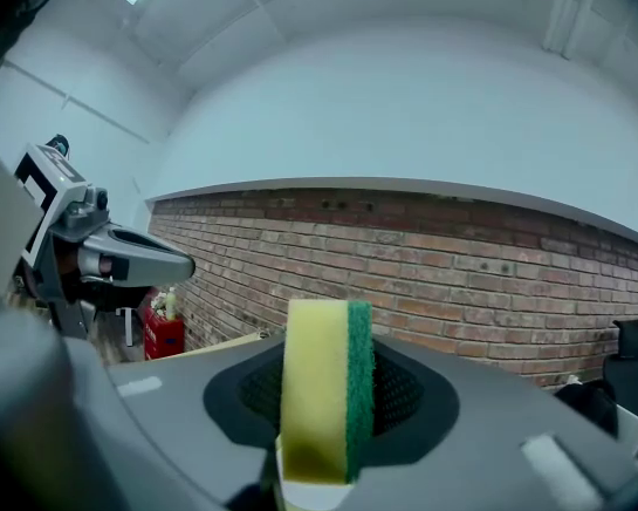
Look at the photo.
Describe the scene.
A yellow and green sponge stands upright in the foreground, in front of a dark, angular shape on a grey surface. A robotic arm or gripper with a white and black marker reaches in from the left, and a red container sits on the floor beyond it. Behind them is a brick wall with a white wall above it.

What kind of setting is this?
An indoor room with a brick and white wall

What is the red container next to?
The red container is next to the brick wall.

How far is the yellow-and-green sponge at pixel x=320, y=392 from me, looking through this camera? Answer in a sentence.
The yellow-and-green sponge at pixel x=320, y=392 sits 2.9 in from the camera.

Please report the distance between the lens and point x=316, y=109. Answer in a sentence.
The camera's distance to point x=316, y=109 comes out to 26.8 in.

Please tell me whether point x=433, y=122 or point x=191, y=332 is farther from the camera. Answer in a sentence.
Comparing how far point x=433, y=122 and point x=191, y=332 are from the camera, the farther is point x=191, y=332.

